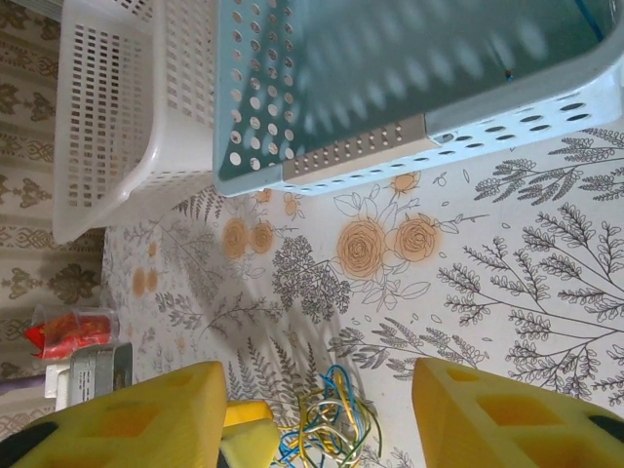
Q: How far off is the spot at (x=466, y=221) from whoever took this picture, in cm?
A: 21.2 centimetres
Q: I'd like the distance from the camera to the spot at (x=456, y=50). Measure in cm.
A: 22.3 centimetres
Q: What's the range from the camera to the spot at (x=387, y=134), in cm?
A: 15.4 centimetres
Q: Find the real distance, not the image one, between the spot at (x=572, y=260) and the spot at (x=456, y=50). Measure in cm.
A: 13.5 centimetres
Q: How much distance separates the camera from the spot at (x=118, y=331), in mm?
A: 525 millimetres
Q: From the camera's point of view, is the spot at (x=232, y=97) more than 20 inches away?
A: No
